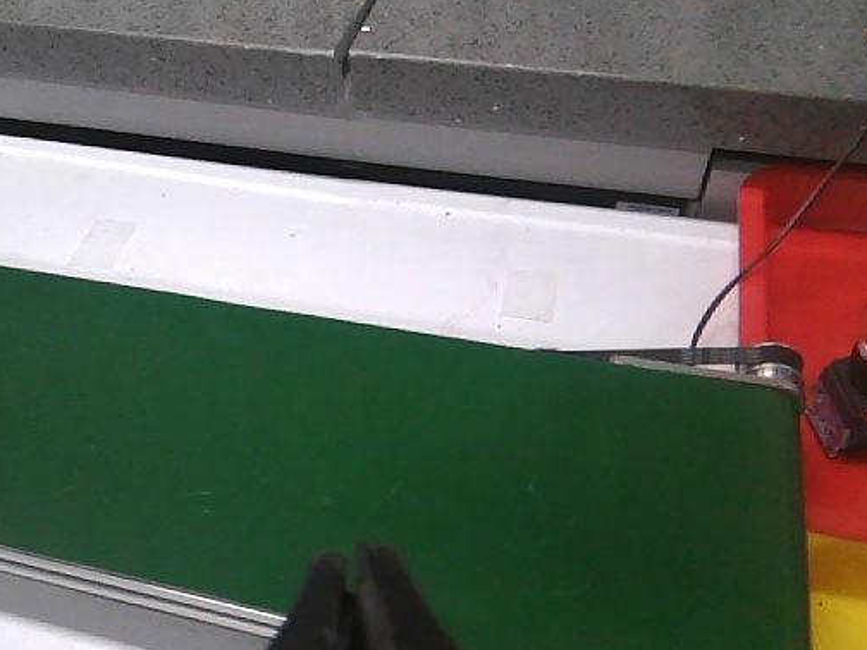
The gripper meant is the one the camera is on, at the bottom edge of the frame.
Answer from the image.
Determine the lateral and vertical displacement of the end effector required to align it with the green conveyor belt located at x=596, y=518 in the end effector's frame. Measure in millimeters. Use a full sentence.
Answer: The gripper should go 90 mm to the right and 90 mm down.
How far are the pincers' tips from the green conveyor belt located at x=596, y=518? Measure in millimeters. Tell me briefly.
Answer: About 227 mm from the green conveyor belt.
